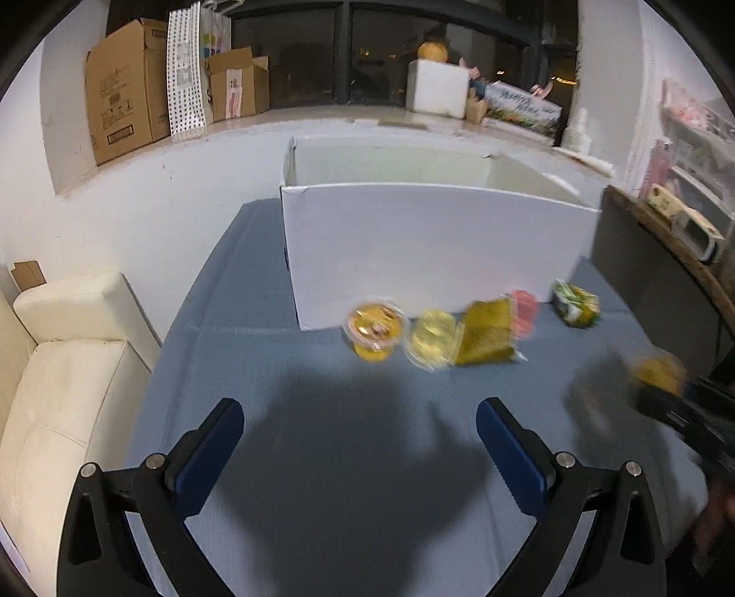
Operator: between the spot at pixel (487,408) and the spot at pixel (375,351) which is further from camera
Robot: spot at pixel (375,351)
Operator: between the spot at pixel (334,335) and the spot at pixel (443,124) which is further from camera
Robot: spot at pixel (443,124)
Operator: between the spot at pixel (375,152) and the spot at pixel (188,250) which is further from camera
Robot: spot at pixel (188,250)
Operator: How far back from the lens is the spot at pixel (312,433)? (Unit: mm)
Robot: 167
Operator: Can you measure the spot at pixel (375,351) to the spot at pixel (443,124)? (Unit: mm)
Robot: 505
